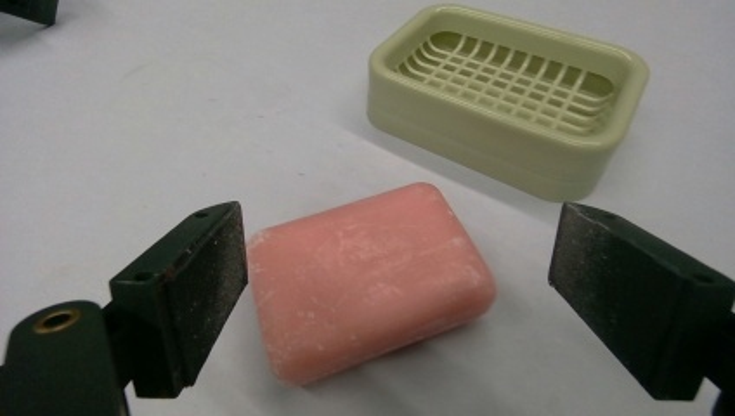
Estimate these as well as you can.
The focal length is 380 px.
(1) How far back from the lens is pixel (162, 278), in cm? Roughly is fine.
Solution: 6 cm
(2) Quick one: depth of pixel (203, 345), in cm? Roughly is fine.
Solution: 7 cm
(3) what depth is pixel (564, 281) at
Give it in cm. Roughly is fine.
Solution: 9 cm
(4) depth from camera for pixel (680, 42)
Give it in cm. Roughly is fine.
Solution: 24 cm
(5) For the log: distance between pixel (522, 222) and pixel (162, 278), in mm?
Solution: 145 mm
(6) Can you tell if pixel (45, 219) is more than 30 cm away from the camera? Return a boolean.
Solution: false
